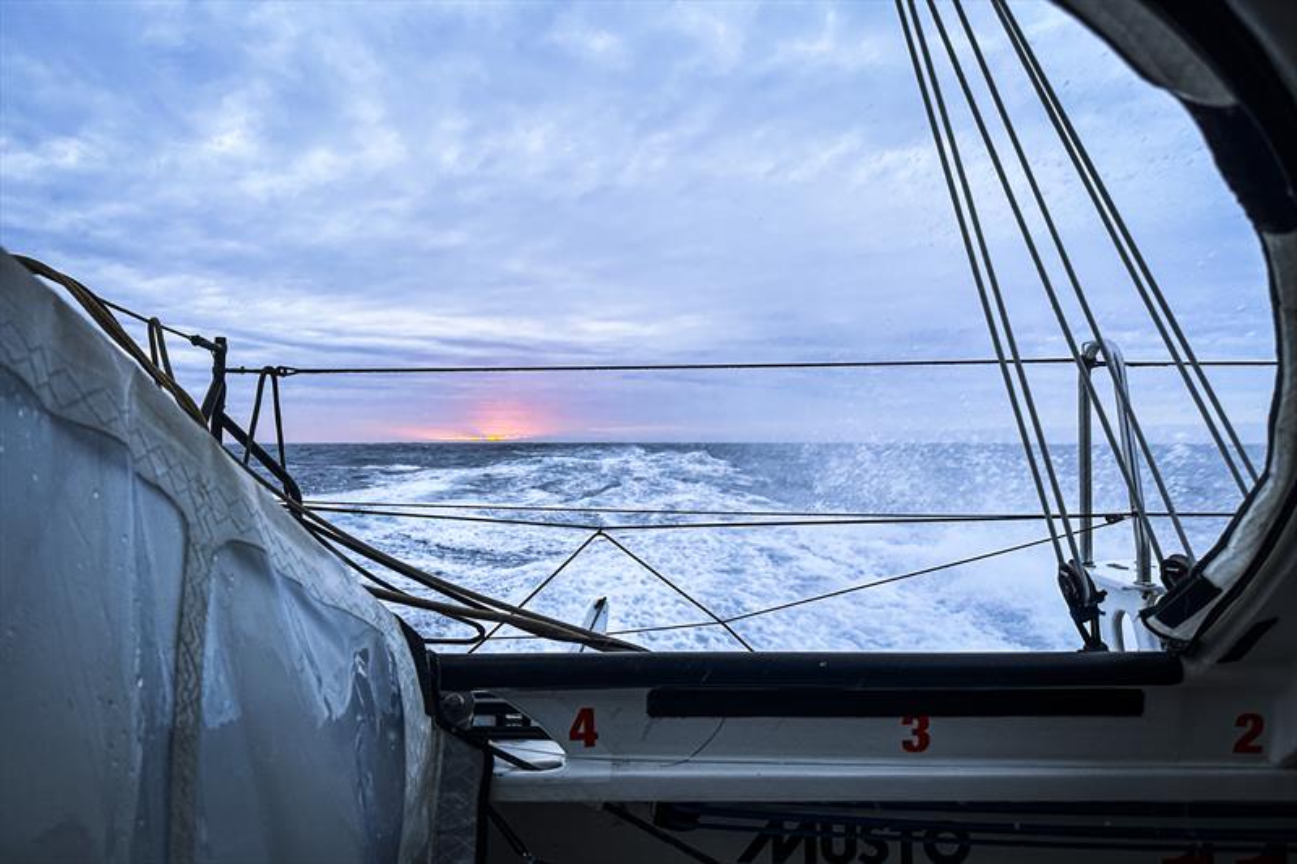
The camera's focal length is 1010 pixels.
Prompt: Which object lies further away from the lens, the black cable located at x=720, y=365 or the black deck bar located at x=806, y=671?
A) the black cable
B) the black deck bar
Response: A) the black cable

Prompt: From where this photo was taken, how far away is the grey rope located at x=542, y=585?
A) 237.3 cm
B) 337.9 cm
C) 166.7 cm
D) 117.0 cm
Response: A) 237.3 cm

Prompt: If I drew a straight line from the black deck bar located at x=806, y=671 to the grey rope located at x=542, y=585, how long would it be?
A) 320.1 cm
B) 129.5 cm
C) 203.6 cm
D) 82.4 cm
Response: D) 82.4 cm

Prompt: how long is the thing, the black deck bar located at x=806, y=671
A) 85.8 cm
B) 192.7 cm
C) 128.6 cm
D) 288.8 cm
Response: C) 128.6 cm

